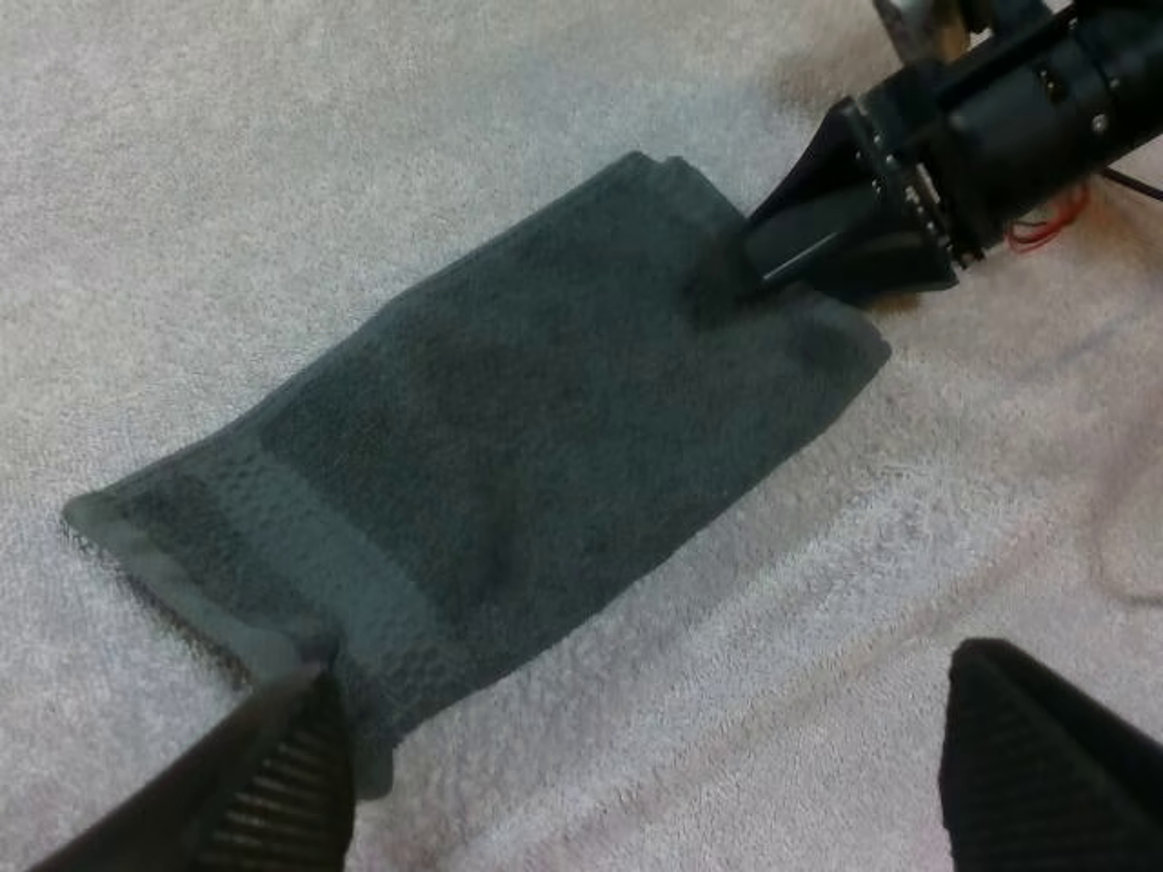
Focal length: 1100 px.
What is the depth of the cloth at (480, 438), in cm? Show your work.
Actual size ≈ 14.1 cm
Edge pixels: (378, 314), (612, 597)
Size in pixels = √((612 - 378)² + (597 - 314)²) = 367 px
Distance from the camera = focal length · actual size / size in pixels = 1100 · 14.1 / 367 = 42.3 cm
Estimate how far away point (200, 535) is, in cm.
37.4
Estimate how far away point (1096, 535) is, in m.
0.454
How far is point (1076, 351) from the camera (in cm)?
49.4
